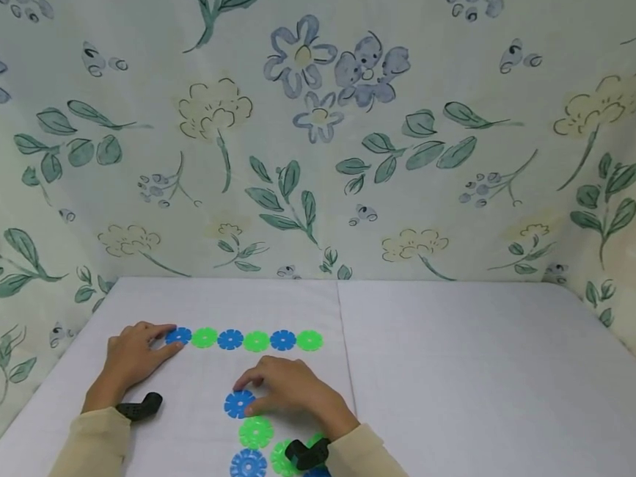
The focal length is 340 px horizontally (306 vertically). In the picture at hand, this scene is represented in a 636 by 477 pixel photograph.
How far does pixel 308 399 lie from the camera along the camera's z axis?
0.46m

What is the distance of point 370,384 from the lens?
570mm

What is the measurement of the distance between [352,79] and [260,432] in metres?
0.59

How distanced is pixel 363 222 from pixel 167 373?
18.41 inches

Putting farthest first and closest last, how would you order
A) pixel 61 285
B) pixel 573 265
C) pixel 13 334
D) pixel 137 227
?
pixel 573 265 > pixel 137 227 > pixel 61 285 > pixel 13 334

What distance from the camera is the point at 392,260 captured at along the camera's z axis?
0.76m

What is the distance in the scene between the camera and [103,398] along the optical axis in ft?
1.53

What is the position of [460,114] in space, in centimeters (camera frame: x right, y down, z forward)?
(22.1, -21.5, 56.8)

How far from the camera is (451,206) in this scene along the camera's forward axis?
67.9cm

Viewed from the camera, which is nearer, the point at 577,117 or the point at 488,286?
the point at 577,117

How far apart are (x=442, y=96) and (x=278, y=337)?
1.708ft

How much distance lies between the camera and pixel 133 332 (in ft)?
1.89

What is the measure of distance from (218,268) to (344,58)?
1.668ft

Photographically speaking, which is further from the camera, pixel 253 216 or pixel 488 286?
pixel 488 286

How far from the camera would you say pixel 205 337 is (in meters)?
0.63

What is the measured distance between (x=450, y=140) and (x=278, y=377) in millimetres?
495

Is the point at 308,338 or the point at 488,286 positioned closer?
the point at 308,338

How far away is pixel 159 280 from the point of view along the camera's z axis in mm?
746

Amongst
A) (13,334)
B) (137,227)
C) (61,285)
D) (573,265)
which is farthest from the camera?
(573,265)

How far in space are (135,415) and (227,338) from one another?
7.74 inches

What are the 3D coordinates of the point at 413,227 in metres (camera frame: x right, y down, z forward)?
(0.188, -0.024, 0.705)

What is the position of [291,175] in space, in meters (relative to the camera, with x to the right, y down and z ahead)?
(-0.048, -0.127, 0.621)

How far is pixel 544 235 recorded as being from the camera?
2.383 ft
